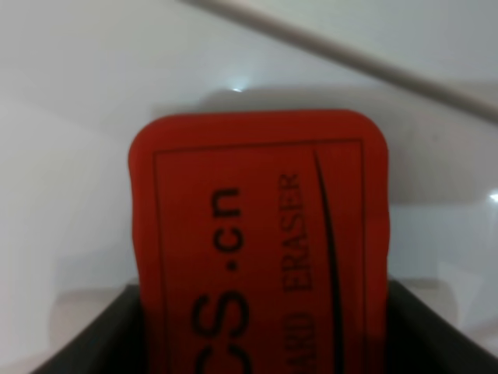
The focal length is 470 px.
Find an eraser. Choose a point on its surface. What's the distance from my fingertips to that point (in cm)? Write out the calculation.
Where the fingertips would meet: at (266, 310), depth ~ 12.0 cm
Eraser: at (257, 234), depth ~ 9.9 cm
Forward = object depth - fingertip depth = 9.9 - 12.0 = -2.1 cm
Right of the fingertips ~ -0.3 cm
Down from the fingertips ~ -2.1 cm
Straight-line distance = sqrt(forward**2 + right**2 + down**2) = sqrt((-2.1)**2 + (-0.3)**2 + (-2.1)**2) = 3.0 cm
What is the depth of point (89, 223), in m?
0.119
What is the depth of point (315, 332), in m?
0.101
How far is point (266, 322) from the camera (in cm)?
10.1
